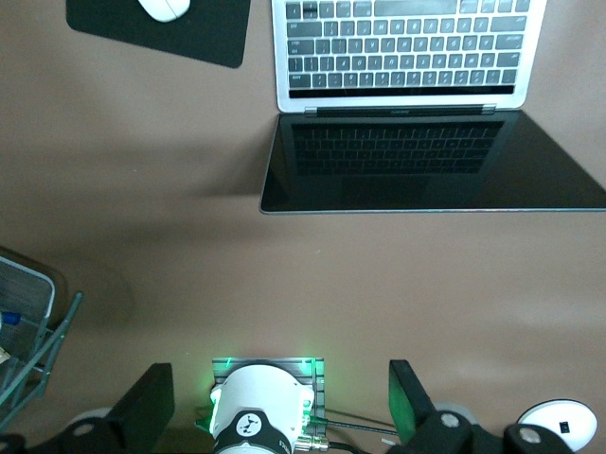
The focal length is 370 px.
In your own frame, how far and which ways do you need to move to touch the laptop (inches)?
5.0 inches right, 8.1 inches up and 11.8 inches forward
